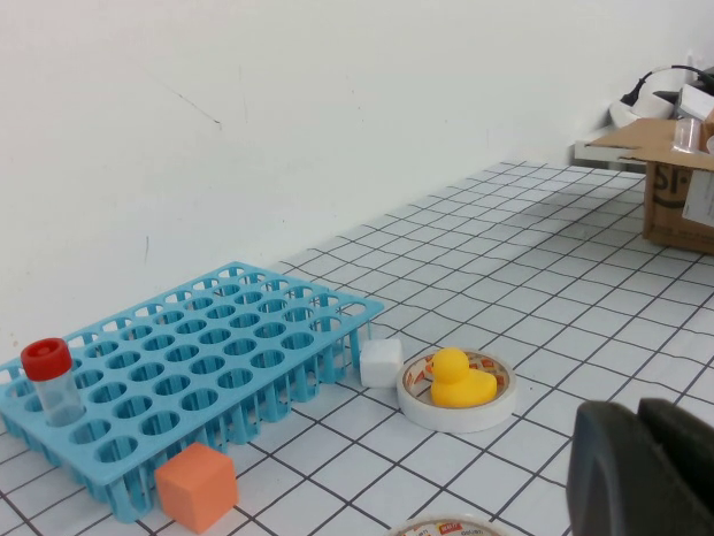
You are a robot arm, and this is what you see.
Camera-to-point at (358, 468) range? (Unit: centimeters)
The depth at the point at (358, 468) is 48.4cm.

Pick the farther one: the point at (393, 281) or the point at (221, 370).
Of the point at (393, 281) and the point at (221, 370), the more remote from the camera is the point at (393, 281).

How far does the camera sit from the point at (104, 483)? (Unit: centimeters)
In camera coordinates, the point at (104, 483) has a depth of 42.1cm.

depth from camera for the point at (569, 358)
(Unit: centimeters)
The depth at the point at (569, 358) is 59.4cm.

